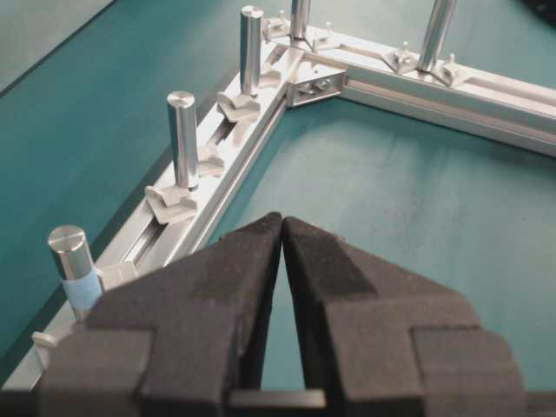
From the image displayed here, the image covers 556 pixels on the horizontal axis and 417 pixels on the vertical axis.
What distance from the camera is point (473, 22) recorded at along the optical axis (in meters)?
0.456

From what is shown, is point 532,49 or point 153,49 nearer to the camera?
point 153,49

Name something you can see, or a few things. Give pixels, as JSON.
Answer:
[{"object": "blue band", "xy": [80, 287]}]

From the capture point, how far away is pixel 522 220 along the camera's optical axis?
30.8cm

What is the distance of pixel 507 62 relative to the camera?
417 mm

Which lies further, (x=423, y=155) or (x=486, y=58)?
(x=486, y=58)

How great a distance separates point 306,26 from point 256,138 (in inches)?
4.23

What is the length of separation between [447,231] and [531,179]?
0.075 meters

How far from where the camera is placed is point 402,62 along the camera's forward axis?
0.356 meters

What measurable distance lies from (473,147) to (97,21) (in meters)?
0.286

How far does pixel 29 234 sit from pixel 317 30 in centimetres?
23.1

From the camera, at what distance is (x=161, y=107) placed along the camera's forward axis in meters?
0.353

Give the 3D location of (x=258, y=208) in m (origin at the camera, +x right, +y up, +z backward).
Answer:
(-0.005, -0.002, -0.300)

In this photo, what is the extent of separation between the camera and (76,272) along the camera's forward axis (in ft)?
0.626

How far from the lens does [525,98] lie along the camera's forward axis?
0.342 meters

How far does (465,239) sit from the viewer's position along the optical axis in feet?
0.969

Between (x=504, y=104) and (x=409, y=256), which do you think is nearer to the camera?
(x=409, y=256)

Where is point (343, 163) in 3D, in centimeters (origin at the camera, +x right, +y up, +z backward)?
(4.5, 2.4, -32.9)
